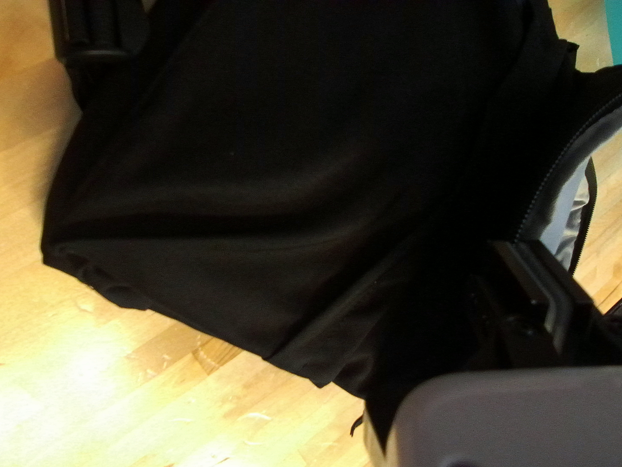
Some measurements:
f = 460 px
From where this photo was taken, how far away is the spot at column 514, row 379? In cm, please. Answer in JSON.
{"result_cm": 7.8}
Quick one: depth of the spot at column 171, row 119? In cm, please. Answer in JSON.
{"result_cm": 22.2}
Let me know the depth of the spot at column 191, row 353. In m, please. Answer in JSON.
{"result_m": 0.329}
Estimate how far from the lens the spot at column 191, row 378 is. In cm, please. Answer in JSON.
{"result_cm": 33.6}
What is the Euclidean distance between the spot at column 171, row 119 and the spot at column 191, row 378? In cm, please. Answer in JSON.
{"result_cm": 19.9}
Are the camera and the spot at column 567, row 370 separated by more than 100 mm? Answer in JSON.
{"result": false}
